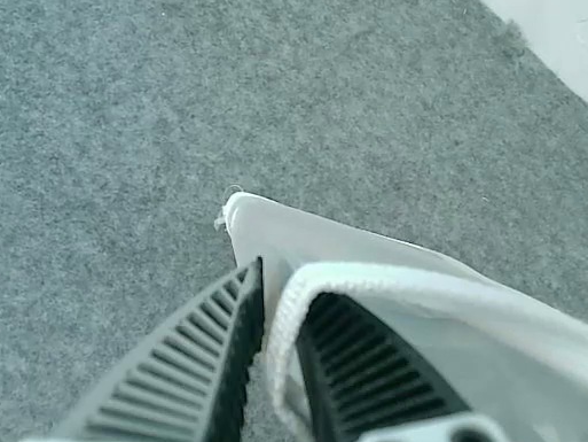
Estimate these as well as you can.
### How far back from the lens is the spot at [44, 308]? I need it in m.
0.293 metres

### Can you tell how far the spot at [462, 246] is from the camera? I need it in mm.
377 millimetres

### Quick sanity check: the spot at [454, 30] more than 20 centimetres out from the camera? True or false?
true

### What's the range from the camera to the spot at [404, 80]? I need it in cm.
42.1 centimetres

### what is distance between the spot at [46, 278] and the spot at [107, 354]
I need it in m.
0.056 metres

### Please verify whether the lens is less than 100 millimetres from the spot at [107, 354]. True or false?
false

